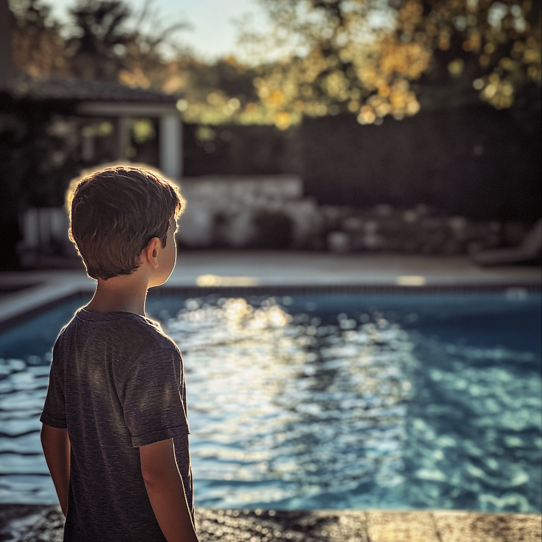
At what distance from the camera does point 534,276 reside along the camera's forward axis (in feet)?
36.5

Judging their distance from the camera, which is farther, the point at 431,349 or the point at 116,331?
the point at 431,349

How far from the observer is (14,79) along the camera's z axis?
16656 millimetres

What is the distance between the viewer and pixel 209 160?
18203 millimetres

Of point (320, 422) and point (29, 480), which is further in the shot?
point (320, 422)

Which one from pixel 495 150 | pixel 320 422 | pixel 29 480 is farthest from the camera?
pixel 495 150

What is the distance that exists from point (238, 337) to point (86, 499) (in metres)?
6.54

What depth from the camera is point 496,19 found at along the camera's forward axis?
1836 cm

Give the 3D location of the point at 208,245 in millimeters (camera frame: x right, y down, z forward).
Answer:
(-1296, -530, 15375)

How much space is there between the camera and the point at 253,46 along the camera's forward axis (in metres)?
24.9

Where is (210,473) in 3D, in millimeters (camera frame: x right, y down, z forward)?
(-366, 1237, 4535)

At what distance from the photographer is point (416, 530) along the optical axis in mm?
2873

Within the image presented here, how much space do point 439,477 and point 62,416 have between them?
11.3ft

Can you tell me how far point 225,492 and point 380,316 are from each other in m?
5.38

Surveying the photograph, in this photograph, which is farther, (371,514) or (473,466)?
(473,466)

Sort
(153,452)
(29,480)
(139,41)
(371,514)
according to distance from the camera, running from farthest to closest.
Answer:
(139,41), (29,480), (371,514), (153,452)

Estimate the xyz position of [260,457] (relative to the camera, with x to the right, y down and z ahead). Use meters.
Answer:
(-0.07, 1.21, 4.81)

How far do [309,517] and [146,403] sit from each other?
6.14 ft

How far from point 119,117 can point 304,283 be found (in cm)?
992

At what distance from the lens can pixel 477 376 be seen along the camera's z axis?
687 cm

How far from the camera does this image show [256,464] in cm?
469

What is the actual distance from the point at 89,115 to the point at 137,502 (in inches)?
683

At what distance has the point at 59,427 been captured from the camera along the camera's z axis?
1.61 metres
